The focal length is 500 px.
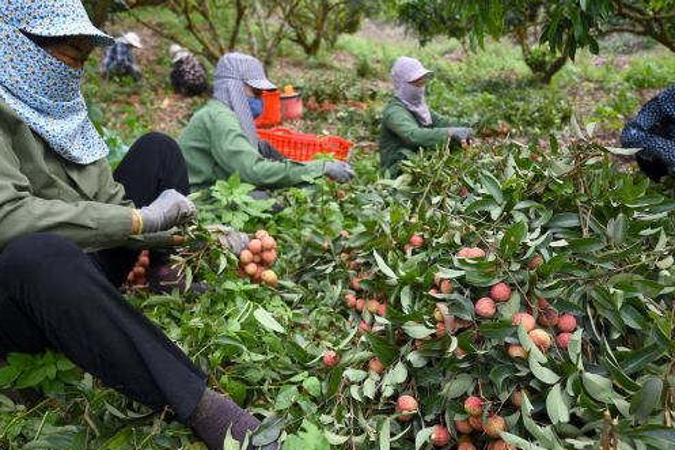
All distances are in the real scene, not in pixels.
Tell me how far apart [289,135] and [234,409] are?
228cm

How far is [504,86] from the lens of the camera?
7.65 m

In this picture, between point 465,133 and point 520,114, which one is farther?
point 520,114

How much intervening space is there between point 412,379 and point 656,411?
557 mm

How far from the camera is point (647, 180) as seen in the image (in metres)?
1.53

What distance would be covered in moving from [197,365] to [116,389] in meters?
0.24

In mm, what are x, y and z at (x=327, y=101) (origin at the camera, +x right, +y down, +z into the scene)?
(-104, -1553, 6413)

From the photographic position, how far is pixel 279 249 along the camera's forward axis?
7.20 ft

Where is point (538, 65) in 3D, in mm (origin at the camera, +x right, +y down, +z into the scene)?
(3228, -2535, 7876)

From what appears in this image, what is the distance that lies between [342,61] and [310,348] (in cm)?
1047

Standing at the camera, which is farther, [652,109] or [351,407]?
[652,109]

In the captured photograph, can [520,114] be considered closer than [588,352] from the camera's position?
No

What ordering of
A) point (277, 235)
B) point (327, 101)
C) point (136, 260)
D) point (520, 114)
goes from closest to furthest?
point (136, 260) → point (277, 235) → point (520, 114) → point (327, 101)

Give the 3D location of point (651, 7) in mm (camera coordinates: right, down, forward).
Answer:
(2143, -1480, 3320)

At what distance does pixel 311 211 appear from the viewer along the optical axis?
2.40 meters

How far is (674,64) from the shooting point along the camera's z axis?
8227mm

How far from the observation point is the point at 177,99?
21.7 feet

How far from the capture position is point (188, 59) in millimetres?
6783

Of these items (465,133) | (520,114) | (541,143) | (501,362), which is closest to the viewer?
(501,362)

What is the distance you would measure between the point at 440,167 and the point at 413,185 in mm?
189

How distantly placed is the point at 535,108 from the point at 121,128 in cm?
427

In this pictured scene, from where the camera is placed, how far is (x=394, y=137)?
3.34 metres

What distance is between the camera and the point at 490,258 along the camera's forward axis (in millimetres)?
1327
